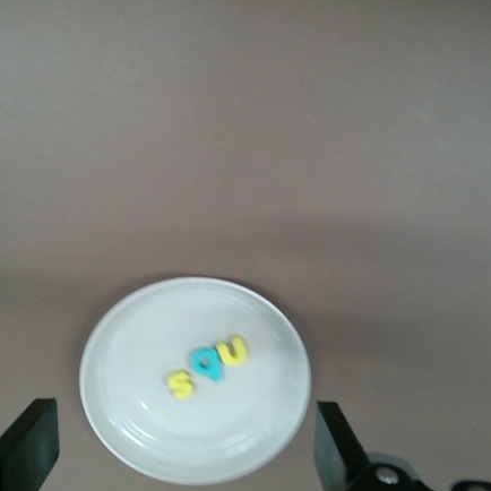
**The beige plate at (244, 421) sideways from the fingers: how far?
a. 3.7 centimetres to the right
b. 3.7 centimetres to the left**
a. 3.7 centimetres to the right

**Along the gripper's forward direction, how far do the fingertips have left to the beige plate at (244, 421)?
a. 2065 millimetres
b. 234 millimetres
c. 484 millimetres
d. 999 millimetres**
b. 234 millimetres

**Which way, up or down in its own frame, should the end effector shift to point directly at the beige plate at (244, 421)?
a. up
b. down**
b. down

